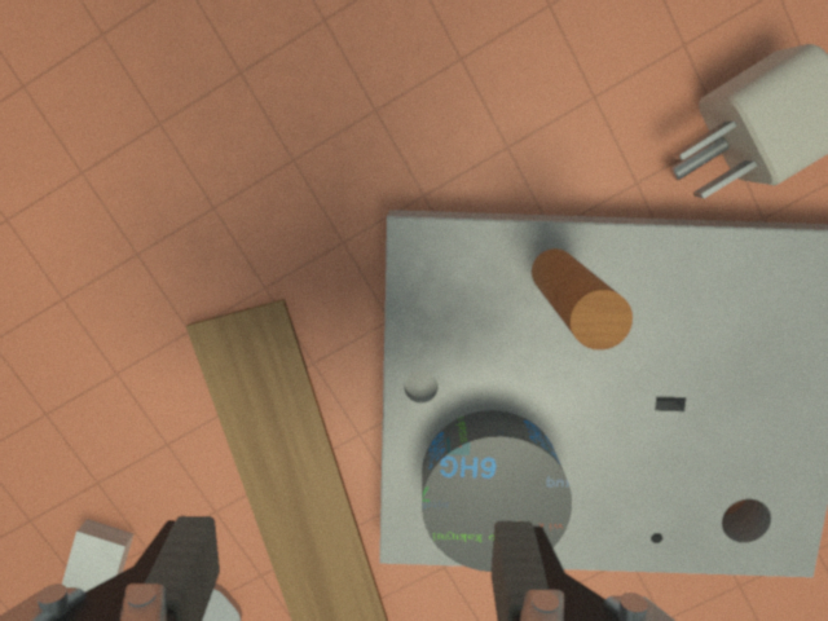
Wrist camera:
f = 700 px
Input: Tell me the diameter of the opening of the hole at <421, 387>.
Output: 0.011 meters.
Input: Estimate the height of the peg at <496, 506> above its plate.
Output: 0.020 meters.
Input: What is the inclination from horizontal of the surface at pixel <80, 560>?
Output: 0 degrees.
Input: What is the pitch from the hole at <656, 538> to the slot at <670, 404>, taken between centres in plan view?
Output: 0.047 meters.
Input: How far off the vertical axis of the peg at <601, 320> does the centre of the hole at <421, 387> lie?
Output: 0.054 meters.
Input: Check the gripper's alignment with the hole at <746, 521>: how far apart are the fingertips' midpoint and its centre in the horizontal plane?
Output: 0.126 meters.
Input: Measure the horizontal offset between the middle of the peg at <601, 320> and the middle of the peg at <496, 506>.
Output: 0.068 meters.
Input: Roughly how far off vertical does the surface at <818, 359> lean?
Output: 90 degrees.
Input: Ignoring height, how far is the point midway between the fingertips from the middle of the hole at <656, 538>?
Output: 0.102 meters.
